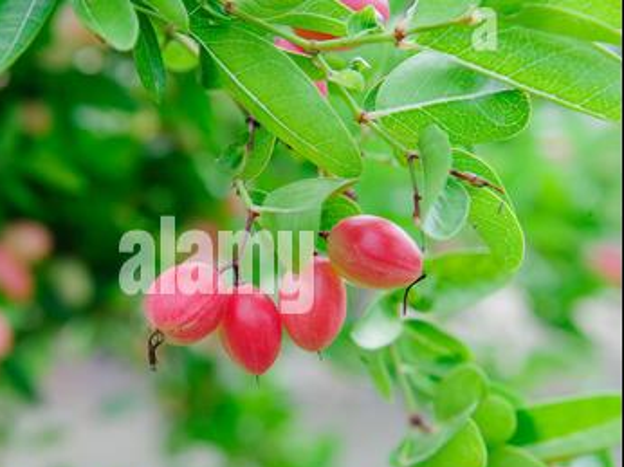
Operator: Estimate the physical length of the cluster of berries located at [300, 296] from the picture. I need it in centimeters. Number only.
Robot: 6.4
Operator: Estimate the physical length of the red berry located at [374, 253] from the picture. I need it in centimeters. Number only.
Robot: 2.2
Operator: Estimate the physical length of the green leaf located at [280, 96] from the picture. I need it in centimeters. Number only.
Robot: 5.0
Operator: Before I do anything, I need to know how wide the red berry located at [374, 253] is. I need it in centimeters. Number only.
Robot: 1.5
